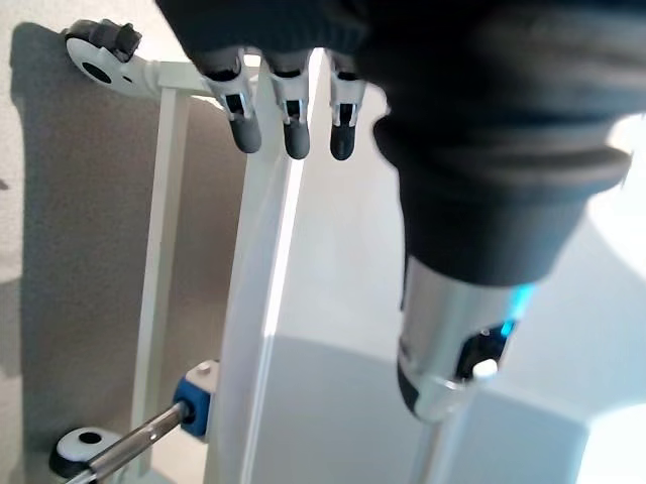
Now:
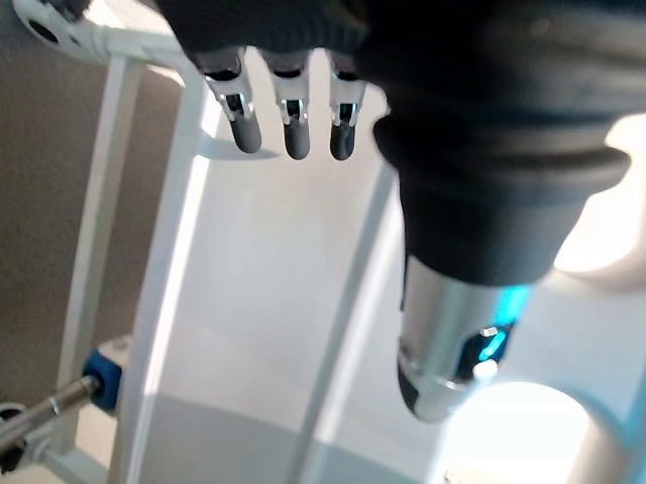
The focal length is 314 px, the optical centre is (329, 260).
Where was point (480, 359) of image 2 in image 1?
on the gripper
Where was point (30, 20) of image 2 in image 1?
[84, 63]
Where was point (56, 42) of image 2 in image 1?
[109, 82]
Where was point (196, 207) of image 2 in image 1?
[291, 238]
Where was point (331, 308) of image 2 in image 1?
hidden
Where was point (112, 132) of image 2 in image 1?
[169, 163]
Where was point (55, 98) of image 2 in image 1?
[110, 134]
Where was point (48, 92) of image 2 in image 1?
[104, 129]
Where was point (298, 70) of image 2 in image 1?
on the gripper
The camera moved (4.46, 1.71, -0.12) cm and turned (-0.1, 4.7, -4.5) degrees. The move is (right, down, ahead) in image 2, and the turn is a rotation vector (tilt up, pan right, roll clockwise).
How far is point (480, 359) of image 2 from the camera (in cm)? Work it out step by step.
Same point in image 1: it moves with the camera, so can't triangulate
Estimated depth: about 7.4 cm
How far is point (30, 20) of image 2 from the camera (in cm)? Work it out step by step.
Same point in image 1: (84, 63)
Lens distortion: too large to triangulate
Estimated depth: about 40.1 cm
